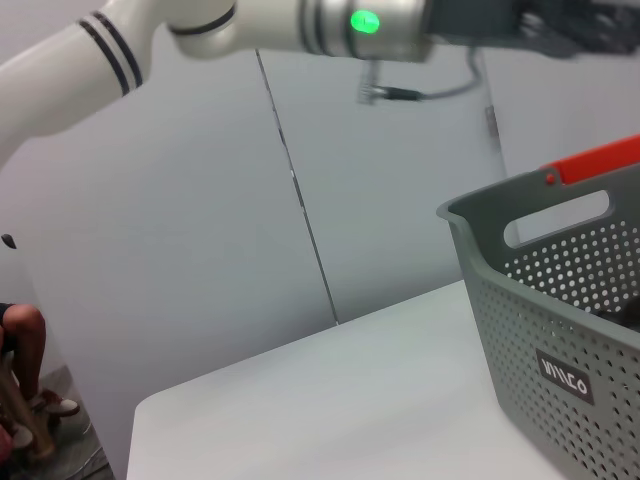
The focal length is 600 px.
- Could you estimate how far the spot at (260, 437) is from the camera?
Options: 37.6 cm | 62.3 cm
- 62.3 cm
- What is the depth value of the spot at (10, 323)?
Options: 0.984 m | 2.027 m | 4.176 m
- 2.027 m
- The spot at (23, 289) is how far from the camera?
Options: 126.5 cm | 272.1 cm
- 272.1 cm
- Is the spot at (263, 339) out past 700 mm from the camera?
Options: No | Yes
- Yes
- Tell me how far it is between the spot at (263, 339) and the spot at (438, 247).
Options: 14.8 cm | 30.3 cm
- 30.3 cm
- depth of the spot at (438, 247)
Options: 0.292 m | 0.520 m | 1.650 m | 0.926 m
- 0.926 m
